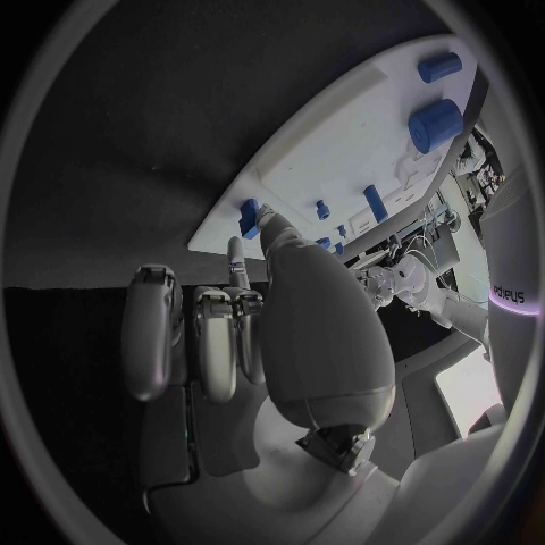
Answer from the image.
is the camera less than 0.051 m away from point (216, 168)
no
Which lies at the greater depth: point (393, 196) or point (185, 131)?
point (393, 196)
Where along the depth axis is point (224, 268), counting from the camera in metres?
0.264 m
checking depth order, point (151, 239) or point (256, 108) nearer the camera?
point (256, 108)
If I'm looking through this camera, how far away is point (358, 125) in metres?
0.076 m
